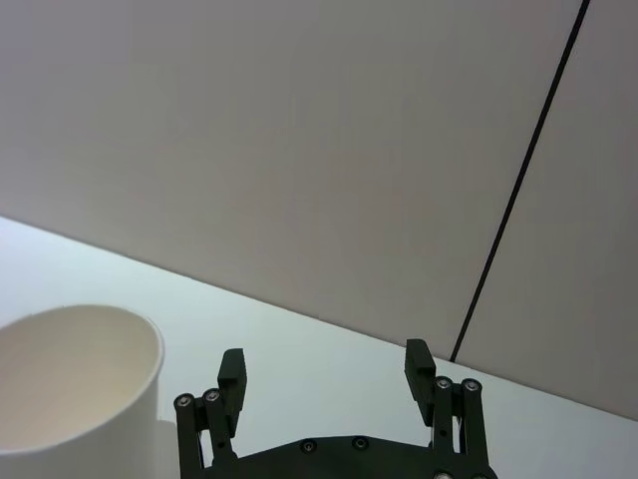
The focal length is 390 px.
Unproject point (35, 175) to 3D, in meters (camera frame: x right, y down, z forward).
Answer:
(-0.339, -0.078, 0.472)

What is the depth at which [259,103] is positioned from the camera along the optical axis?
0.327 meters

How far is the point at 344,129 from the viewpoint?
31.0cm

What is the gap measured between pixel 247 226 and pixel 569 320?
289 millimetres

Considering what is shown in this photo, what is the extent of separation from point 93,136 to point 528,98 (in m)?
0.408

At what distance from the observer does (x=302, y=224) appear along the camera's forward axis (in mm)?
362

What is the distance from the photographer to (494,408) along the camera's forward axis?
0.324m

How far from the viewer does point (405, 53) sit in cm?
27.0

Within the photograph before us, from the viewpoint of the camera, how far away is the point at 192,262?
1.428 ft

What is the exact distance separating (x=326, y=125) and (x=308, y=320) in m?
0.187

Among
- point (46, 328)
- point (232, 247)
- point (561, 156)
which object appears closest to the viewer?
point (46, 328)

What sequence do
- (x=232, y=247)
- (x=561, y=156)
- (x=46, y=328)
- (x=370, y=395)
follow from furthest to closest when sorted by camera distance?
(x=232, y=247) → (x=370, y=395) → (x=561, y=156) → (x=46, y=328)

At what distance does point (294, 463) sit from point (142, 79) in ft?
1.205

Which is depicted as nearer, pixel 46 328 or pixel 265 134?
pixel 46 328

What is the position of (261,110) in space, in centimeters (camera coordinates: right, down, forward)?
(-4.5, -10.9, 32.9)

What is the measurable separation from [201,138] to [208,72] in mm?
59

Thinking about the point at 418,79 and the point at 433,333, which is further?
the point at 433,333

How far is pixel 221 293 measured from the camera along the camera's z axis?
0.412m

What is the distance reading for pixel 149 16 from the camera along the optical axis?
1.092 feet

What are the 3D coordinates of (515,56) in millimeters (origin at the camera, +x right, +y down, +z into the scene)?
(127, -117, 247)

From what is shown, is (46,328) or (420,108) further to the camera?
(420,108)

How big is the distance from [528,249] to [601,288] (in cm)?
5.8

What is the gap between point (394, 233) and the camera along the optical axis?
331 mm
